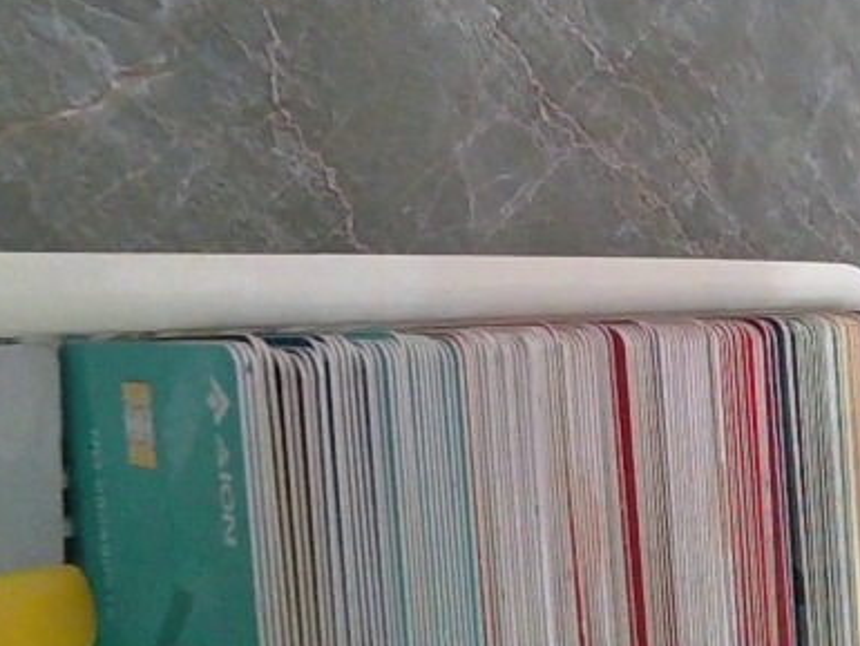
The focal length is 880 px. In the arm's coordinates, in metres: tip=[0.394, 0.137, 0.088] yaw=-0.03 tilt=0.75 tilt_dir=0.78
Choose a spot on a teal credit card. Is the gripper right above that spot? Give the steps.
Teal credit card: pixel (159, 412)
Where the gripper would land: (460, 581)
Gap right in the image ≈ -0.032 m
Gap up in the image ≈ 0.020 m
Image right, in the arm's axes = (cos(yaw), sin(yaw)) = (cos(-0.03), sin(-0.03)) = (1.000, -0.030)
Image up, in the arm's axes = (-sin(yaw), cos(yaw)) = (0.030, 1.000)
Move = gap right · image right + gap up · image up = -0.032 · (1.000, -0.030) + 0.020 · (0.030, 1.000) = (-0.031, 0.021) m
Goal = tip + move = (0.394, 0.137) + (-0.031, 0.021) = (0.363, 0.158) m
Distance to move = √((-0.031)² + 0.021²) = 0.037 m
Lined up (within 0.02 m)? 0.037 ≥ 0.02, so no
